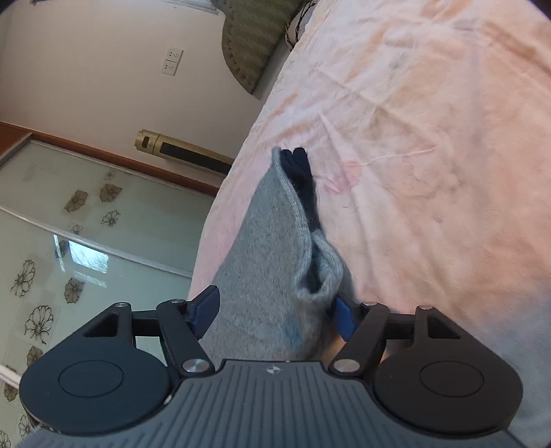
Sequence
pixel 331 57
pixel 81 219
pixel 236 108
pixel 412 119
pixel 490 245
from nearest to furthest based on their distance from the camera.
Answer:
pixel 490 245, pixel 412 119, pixel 331 57, pixel 81 219, pixel 236 108

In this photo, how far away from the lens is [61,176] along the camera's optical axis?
1.26 metres

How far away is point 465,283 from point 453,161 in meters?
0.06

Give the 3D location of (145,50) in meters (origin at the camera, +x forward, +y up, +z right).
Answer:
(1.136, 1.082, -0.766)

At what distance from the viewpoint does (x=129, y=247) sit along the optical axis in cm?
120.9

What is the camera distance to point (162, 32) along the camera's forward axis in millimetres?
1076

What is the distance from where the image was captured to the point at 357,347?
2.52 inches

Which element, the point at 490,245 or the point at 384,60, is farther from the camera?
the point at 384,60

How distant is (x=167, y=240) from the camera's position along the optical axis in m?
1.37

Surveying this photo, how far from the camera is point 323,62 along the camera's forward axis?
1.009 feet

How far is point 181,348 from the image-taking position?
0.204 ft

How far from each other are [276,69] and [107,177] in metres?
1.30

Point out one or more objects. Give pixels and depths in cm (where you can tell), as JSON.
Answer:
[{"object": "pink bed", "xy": [430, 155], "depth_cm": 11.2}, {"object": "grey garment", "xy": [272, 276]}, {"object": "pink bedspread", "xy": [430, 138], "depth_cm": 11.3}]

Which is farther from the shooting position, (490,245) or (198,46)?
(198,46)

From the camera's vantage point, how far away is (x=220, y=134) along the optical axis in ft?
5.07

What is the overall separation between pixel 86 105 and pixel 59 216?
822 millimetres

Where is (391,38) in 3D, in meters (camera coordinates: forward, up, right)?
(0.160, 0.168, 0.105)

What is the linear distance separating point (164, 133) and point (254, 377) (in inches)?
68.91
